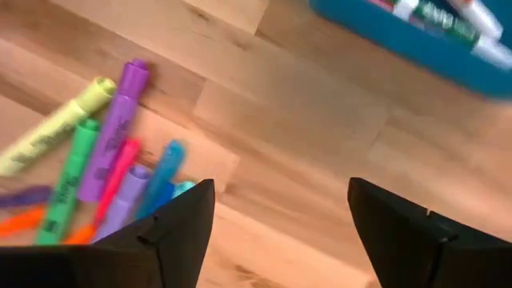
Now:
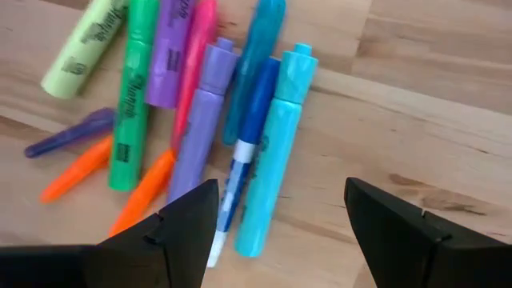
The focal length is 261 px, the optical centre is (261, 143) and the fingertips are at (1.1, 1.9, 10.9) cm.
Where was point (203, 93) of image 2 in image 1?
[119, 199]
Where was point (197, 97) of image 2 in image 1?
[114, 199]
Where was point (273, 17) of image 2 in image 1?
[177, 155]
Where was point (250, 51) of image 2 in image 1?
[158, 177]
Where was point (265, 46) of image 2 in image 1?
[168, 174]
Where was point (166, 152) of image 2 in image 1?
[86, 227]
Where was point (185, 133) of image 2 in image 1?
[103, 221]
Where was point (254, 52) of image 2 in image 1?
[160, 178]
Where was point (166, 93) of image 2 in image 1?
[92, 192]
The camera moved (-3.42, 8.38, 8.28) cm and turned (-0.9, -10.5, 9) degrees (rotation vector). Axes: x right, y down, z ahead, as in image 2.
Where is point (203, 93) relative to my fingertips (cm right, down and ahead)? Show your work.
Match in image 1: (119, 199)
Lens distortion: small
Corrected for the turn = (119, 199) rotated by (0.9, 10.5, -9) degrees = (185, 207)
Shift in y = 207 - 93 = 114 px
Pixels from centre = 207 - 143 = 64 px
Depth = (focal length * move down - pixels from centre * move ahead) / shift = (261 * 8.38 - 64 * 8.28) / 114 = (2187.18 - 529.92) / 114 = 1657.26 / 114 = 14.5 cm
Right of the camera = (x - centre x) * depth / focal length = (203 - 261) * 14.5 / 261 = -3.2 cm
Down from the camera = (y - centre y) * depth / focal length = (93 - 143) * 14.5 / 261 = -2.8 cm
From the fingertips = (right, down, depth) - fingertips = (-3.2, -2.8, 14.5) - (1.1, 1.9, 10.9) = (-4.3, -4.7, 3.6) cm
Between the fingers? no
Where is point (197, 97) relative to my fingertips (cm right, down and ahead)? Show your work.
Match in image 1: (114, 199)
Lens distortion: small
Corrected for the turn = (114, 199) rotated by (0.9, 10.5, -9) degrees = (181, 208)
Shift in y = 208 - 97 = 111 px
Pixels from centre = 208 - 143 = 65 px
Depth = (focal length * move down - pixels from centre * move ahead) / shift = (261 * 8.38 - 65 * 8.28) / 111 = (2187.18 - 538.2) / 111 = 1648.98 / 111 = 14.9 cm
Right of the camera = (x - centre x) * depth / focal length = (197 - 261) * 14.9 / 261 = -3.7 cm
Down from the camera = (y - centre y) * depth / focal length = (97 - 143) * 14.9 / 261 = -2.6 cm
From the fingertips = (right, down, depth) - fingertips = (-3.7, -2.6, 14.9) - (1.1, 1.9, 10.9) = (-4.8, -4.5, 4.0) cm
Between the fingers? no
